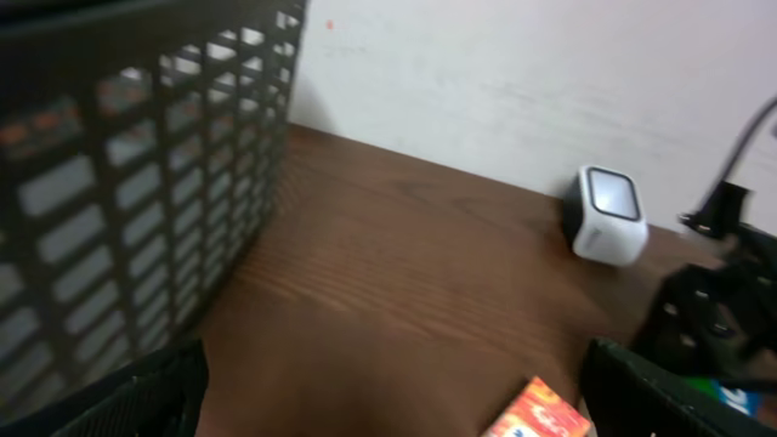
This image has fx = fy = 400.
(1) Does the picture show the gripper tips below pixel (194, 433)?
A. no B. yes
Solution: A
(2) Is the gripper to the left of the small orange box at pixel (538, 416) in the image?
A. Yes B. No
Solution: A
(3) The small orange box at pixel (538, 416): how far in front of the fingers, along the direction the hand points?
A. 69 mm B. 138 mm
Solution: B
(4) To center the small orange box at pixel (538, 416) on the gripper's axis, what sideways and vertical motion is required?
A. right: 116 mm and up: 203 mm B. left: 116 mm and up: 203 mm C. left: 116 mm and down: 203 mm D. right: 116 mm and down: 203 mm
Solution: D
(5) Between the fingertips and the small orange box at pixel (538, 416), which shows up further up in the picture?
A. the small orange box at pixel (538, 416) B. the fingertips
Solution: B
